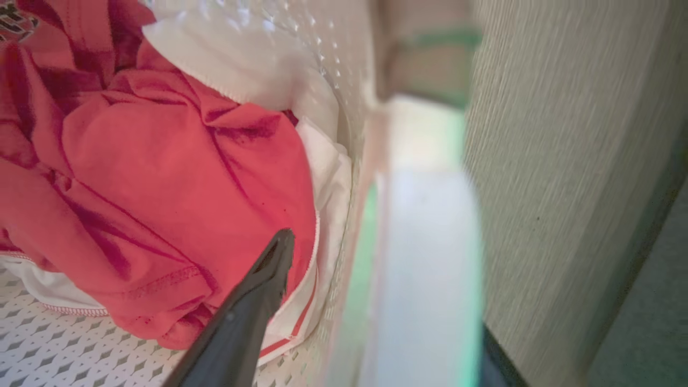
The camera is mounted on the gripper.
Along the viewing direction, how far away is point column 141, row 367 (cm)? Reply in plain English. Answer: The distance between the lens and point column 141, row 367 is 16.9 centimetres.
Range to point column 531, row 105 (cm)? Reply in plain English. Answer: In camera coordinates, point column 531, row 105 has a depth of 17.0 centimetres.
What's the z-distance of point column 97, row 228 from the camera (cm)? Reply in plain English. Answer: Along the camera's viewing axis, point column 97, row 228 is 14.3 centimetres out.
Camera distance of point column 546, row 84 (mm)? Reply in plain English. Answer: Point column 546, row 84 appears at a camera distance of 166 millimetres.
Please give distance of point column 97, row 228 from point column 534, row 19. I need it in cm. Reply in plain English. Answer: From point column 97, row 228 to point column 534, row 19 it is 28.5 centimetres.
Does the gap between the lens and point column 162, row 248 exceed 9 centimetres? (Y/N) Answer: Y.
